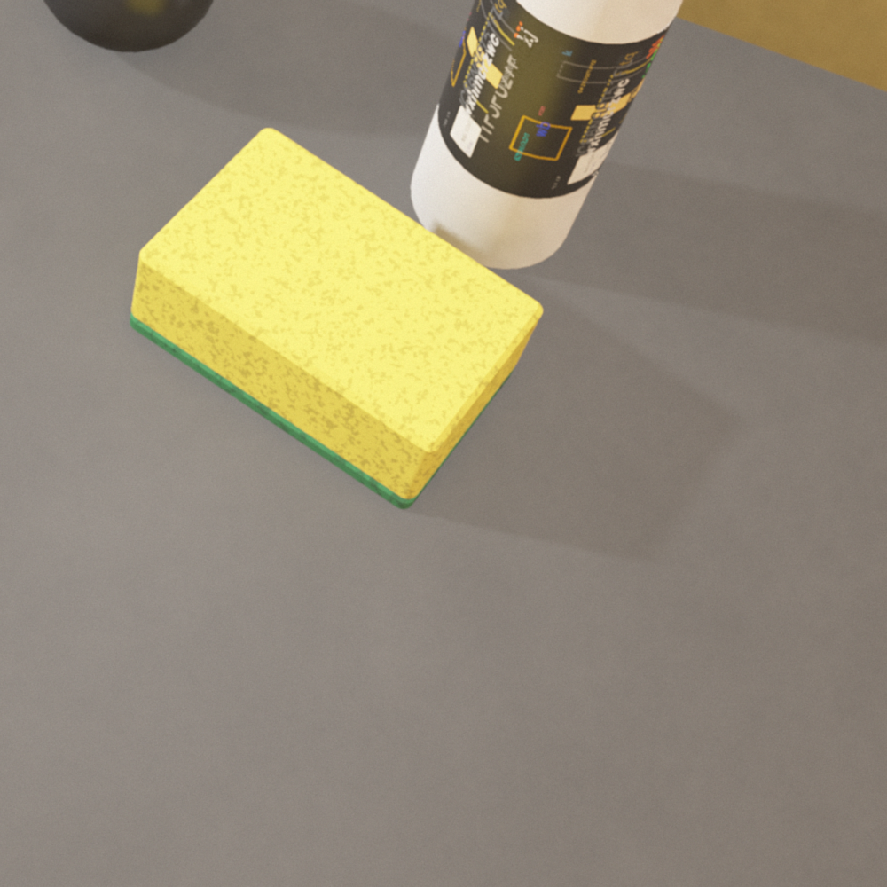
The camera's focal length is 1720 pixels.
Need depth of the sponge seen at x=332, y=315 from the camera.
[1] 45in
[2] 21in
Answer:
2
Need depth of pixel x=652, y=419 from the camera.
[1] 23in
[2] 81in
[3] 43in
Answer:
1
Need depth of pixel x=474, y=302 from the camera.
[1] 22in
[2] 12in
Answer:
1
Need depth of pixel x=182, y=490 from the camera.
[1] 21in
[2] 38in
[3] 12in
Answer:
1
